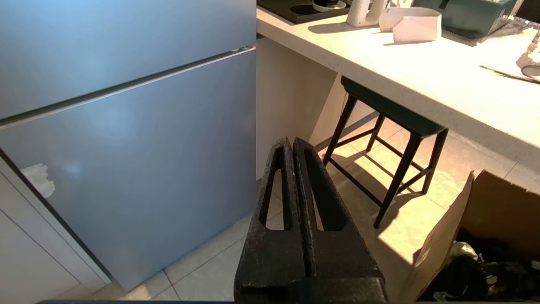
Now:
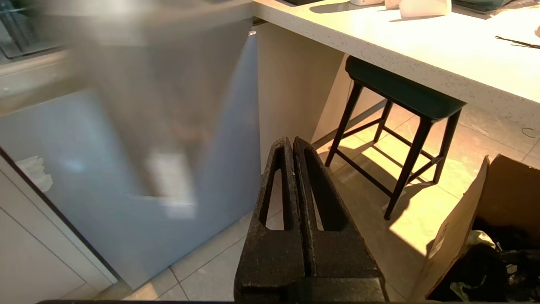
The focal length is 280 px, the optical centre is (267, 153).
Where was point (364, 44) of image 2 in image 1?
[358, 67]
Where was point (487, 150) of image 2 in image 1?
[474, 163]
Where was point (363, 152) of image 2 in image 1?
[356, 161]
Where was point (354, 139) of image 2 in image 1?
[348, 148]
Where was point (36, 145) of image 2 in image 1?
[41, 152]
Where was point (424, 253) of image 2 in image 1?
[410, 262]
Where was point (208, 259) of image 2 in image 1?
[201, 262]
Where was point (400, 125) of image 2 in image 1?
[392, 135]
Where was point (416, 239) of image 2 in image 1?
[403, 248]
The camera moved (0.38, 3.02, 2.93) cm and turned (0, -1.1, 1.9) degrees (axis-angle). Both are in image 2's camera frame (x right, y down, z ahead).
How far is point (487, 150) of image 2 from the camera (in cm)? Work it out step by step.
Match in image 1: (474, 163)
Lens distortion: small
Without the rotation = (474, 163) rotated by (0, 1.1, -1.9) degrees = (483, 156)
Parallax in y = 156 - 150 = 6 px, too small to triangulate
Estimated depth ≈ 150.1 cm
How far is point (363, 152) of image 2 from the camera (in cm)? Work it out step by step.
Match in image 1: (356, 161)
Lens distortion: small
Without the rotation = (356, 161) rotated by (0, 1.1, -1.9) degrees = (362, 158)
Parallax in y = 158 - 152 = 6 px, too small to triangulate
Estimated depth ≈ 151.6 cm
